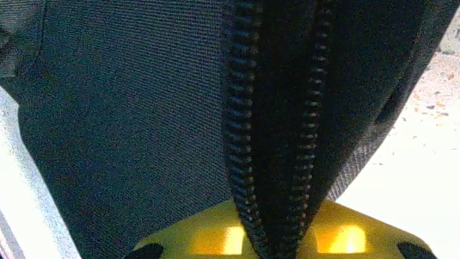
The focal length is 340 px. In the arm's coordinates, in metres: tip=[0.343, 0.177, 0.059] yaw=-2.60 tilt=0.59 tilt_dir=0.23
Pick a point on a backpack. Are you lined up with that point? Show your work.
Backpack: at (125, 45)
Spot straight below the gripper: (345, 140)
Offset right in the image ≈ -0.120 m
Offset up in the image ≈ 0.030 m
Image right, in the arm's axes = (cos(yaw), sin(yaw)) = (cos(-2.60), sin(-2.60)) = (-0.857, -0.516)
Image up, in the arm's axes = (-sin(yaw), cos(yaw)) = (0.516, -0.857)
Move = offset right × image right + offset up × image up = -0.120 × (-0.857, -0.516) + 0.030 × (0.516, -0.857) = (0.118, 0.036) m
Goal = tip + move = (0.343, 0.177) + (0.118, 0.036) = (0.461, 0.213) m
Length of the move = √(0.118² + 0.036²) = 0.123 m
Lined up (within 0.02 m)? 0.123 ≥ 0.02, so no
